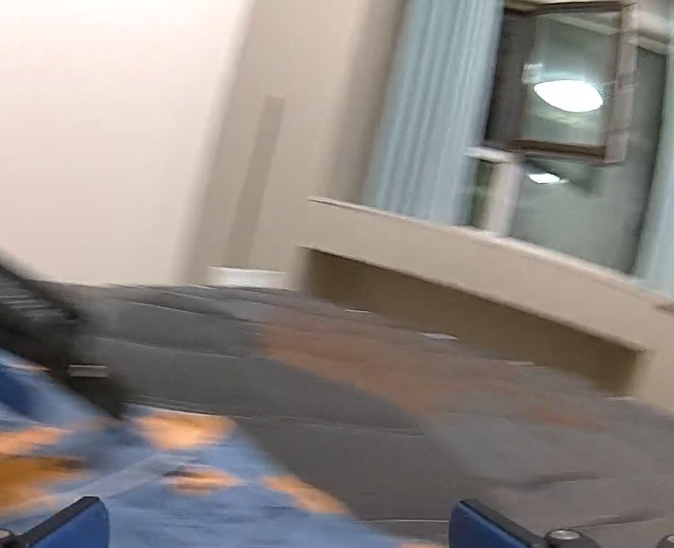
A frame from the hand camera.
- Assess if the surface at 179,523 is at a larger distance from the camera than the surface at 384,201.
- no
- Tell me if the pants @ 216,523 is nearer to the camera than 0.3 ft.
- no
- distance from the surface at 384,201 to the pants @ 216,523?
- 7.5 ft
